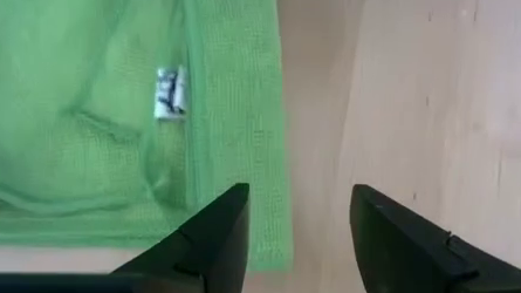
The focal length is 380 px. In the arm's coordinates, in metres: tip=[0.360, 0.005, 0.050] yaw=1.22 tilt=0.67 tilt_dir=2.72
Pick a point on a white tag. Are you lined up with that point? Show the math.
White tag: at (168, 92)
Going straight down, the gripper lands at: (286, 222)
Error right in the picture ≈ -0.051 m
Error up in the picture ≈ 0.054 m
Picture right, in the arm's axes = (cos(yaw), sin(yaw)) = (cos(1.22), sin(1.22)) = (0.344, 0.939)
Picture up, in the arm's axes = (-sin(yaw), cos(yaw)) = (-0.939, 0.344)
Move = error right × picture right + error up × picture up = -0.051 × (0.344, 0.939) + 0.054 × (-0.939, 0.344) = (-0.068, -0.029) m
Goal = tip + move = (0.360, 0.005) + (-0.068, -0.029) = (0.292, -0.024) m
Length of the move = √((-0.068)² + (-0.029)²) = 0.074 m
Lined up (within 0.02 m)? 0.074 ≥ 0.02, so no
